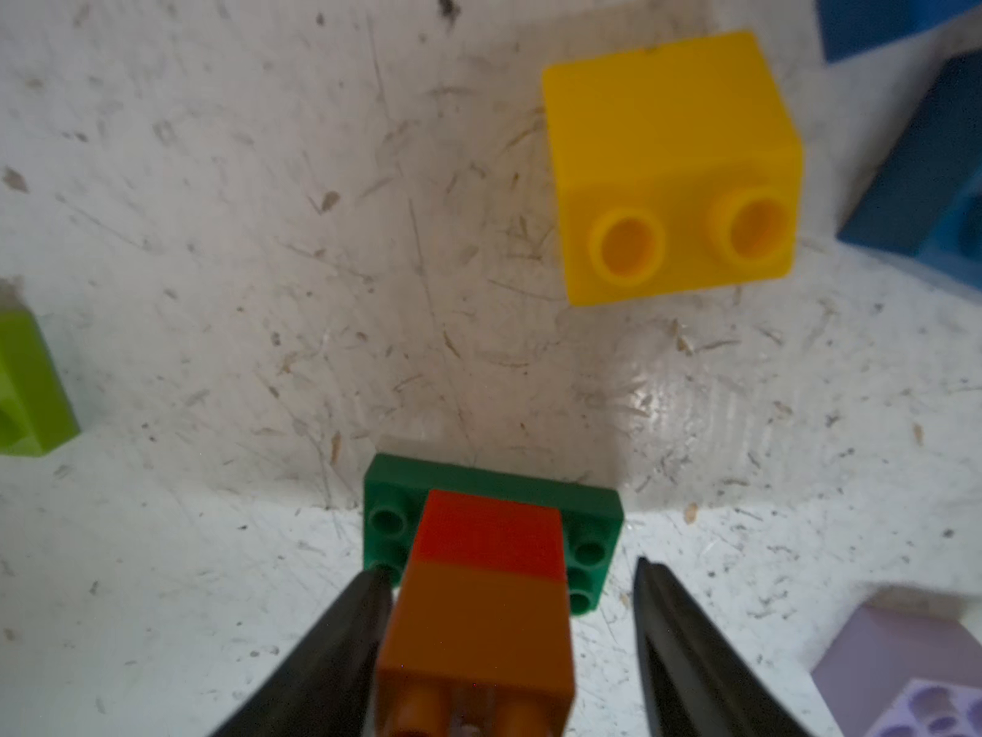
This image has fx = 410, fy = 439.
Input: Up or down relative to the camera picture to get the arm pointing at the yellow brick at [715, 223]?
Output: up
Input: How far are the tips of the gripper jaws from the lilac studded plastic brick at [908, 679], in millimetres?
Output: approximately 105 mm
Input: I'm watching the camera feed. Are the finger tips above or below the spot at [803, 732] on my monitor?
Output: above
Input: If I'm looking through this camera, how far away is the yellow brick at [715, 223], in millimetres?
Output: approximately 60 mm
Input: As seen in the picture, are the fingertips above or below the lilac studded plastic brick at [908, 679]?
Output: above
